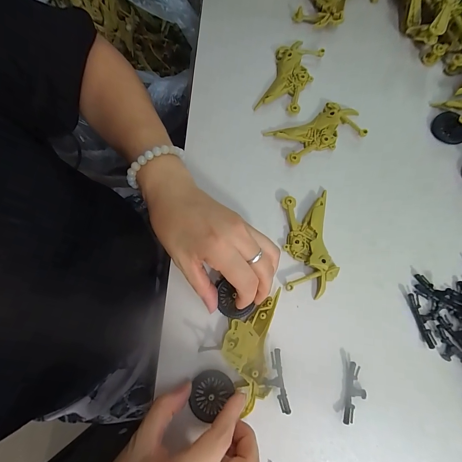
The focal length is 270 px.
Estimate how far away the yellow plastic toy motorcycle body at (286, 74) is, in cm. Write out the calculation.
Opposite edges: (319, 49), (294, 114)
Actual size ≈ 7.9 cm
Size in pixels = √((319 - 294)² + (114 - 49)²) = 70 px
Depth = focal length · actual size / size in pixels = 270 · 7.9 / 70 = 30.5 cm
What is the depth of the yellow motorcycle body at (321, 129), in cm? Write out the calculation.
Opposite edges: (287, 162), (366, 129)
Actual size ≈ 9.3 cm
Size in pixels = √((366 - 287)² + (162 - 129)²) = 86 px
Depth = focal length · actual size / size in pixels = 270 · 9.3 / 86 = 29.2 cm
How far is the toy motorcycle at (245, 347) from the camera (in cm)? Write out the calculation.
Opposite edges: (280, 287), (280, 405)
Actual size ≈ 10.3 cm
Size in pixels = 405 - 287 = 118 px
Depth = focal length · actual size / size in pixels = 270 · 10.3 / 118 = 23.6 cm
